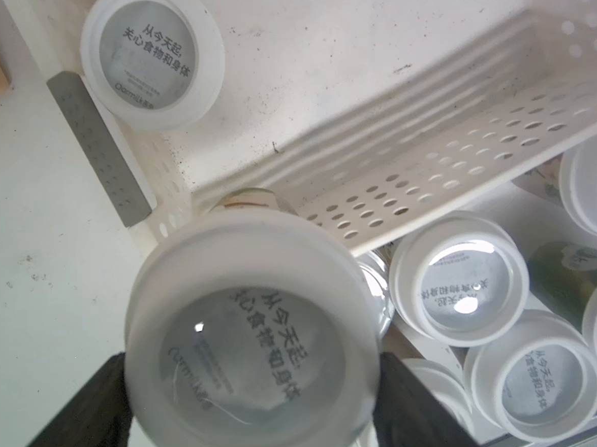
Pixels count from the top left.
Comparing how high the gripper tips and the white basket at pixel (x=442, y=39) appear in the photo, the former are lower.
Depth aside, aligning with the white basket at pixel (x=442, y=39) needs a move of 12.8 cm to the right and 6.1 cm up.
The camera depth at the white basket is 23.4 cm.
